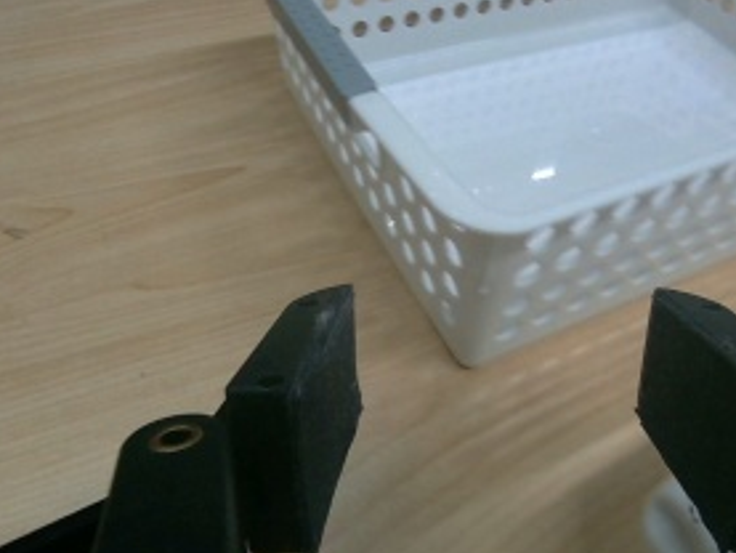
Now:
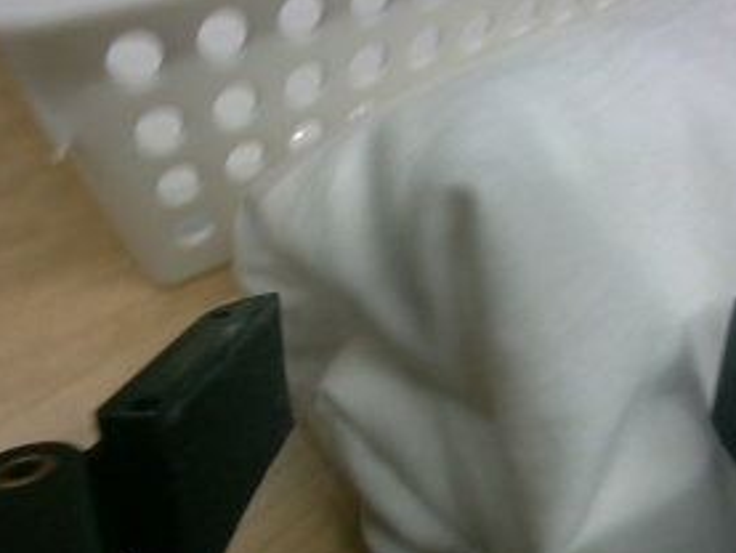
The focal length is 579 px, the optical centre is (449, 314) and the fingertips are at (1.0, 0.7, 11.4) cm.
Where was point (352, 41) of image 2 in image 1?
[642, 219]
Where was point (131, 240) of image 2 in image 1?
[468, 335]
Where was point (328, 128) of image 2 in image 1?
[605, 273]
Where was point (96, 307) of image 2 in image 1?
[419, 376]
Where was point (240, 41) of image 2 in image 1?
[589, 226]
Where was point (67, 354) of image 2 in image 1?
[403, 409]
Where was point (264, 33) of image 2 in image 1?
[604, 220]
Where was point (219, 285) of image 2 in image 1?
[504, 368]
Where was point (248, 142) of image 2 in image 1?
[561, 280]
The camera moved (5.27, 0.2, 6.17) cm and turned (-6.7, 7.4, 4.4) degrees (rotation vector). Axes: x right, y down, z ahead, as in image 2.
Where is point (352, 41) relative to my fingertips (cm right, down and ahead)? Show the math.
Same point in image 1: (642, 219)
Lens distortion: small
With the camera's turn undone = (642, 219) rotated by (6.7, -7.4, -4.4) degrees = (556, 140)
Disparity in x = 556 − 352 = 204 px
Pixels from centre = 556 − 449 = 107 px
Depth = (focal length × move right − pixels from centre × move ahead) / disparity = (579 × 5.27 − 107 × 6.17) / 204 = (3051.33 − 660.19) / 204 = 2391.14 / 204 = 11.7 cm
Right of the camera = (x − centre x) × depth / focal length = (352 − 449) × 11.7 / 579 = -2.0 cm
Down from the camera = (y − centre y) × depth / focal length = (41 − 314) × 11.7 / 579 = -5.5 cm
Offset = (right, down, depth) − fingertips = (-2.0, -5.5, 11.7) − (1.0, 0.7, 11.4) = (-3.0, -6.2, 0.3) cm
If I closed now, would that point be between the fingertips? no
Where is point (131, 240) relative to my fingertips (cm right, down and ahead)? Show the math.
Same point in image 1: (468, 335)
Lens distortion: small
With the camera's turn undone = (468, 335) rotated by (6.7, -7.4, -4.4) degrees = (392, 268)
Disparity in x = 392 − 131 = 261 px
Pixels from centre = 392 − 449 = -57 px
Depth = (focal length × move right − pixels from centre × move ahead) / disparity = (579 × 5.27 − (-57) × 6.17) / 261 = (3051.33 − (-351.69)) / 261 = 3403.02 / 261 = 13.0 cm
Right of the camera = (x − centre x) × depth / focal length = (131 − 449) × 13.0 / 579 = -7.1 cm
Down from the camera = (y − centre y) × depth / focal length = (240 − 314) × 13.0 / 579 = -1.7 cm
Offset = (right, down, depth) − fingertips = (-7.1, -1.7, 13.0) − (1.0, 0.7, 11.4) = (-8.1, -2.4, 1.6) cm
If I closed now, would that point be between the fingertips? no
